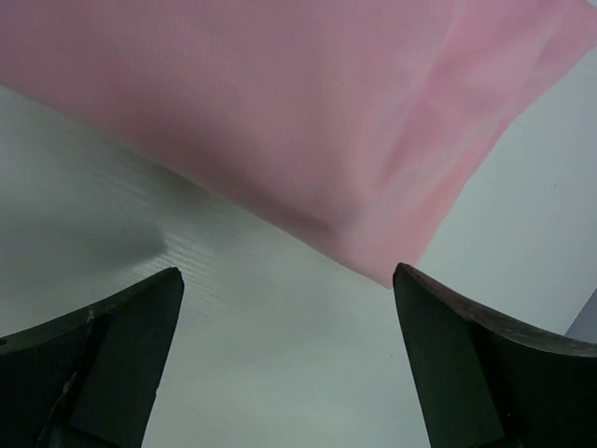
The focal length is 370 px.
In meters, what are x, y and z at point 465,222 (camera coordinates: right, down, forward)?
(0.119, -0.003, 0.264)

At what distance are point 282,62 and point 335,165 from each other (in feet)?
0.186

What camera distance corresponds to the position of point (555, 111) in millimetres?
272

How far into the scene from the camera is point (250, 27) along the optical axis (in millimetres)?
145

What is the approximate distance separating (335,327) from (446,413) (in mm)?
138

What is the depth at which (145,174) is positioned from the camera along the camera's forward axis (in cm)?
14.6

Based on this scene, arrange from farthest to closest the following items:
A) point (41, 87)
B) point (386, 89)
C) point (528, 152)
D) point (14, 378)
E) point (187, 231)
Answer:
1. point (528, 152)
2. point (386, 89)
3. point (187, 231)
4. point (41, 87)
5. point (14, 378)

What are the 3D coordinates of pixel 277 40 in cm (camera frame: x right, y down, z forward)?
(-0.9, -7.7, 15.2)

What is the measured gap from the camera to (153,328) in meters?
0.119

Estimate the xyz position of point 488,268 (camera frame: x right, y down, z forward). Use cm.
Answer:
(15.5, 3.4, 30.3)

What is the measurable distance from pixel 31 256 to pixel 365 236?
0.161m

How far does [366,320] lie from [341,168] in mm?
110

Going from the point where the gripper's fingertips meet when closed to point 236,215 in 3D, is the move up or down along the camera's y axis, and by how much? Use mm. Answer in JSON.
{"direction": "up", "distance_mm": 25}

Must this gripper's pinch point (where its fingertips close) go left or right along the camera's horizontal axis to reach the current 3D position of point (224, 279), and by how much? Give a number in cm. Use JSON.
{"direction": "left", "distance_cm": 3.2}

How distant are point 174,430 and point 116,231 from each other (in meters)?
0.121

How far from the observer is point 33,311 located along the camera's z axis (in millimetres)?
143

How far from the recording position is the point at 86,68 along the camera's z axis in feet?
0.403

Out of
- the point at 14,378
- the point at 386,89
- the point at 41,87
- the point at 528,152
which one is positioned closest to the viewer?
the point at 14,378

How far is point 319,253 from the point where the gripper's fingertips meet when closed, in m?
0.058

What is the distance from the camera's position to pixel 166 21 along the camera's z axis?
5.07 inches

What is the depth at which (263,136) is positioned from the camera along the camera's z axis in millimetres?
164

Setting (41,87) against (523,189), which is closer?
(41,87)

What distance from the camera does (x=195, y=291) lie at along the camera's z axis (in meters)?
0.175

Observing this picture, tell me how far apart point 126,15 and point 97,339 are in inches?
4.10

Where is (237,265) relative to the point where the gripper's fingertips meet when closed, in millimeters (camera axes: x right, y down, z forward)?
(-26, 0, 33)

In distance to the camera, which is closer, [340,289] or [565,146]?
[340,289]

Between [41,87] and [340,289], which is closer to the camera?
[41,87]
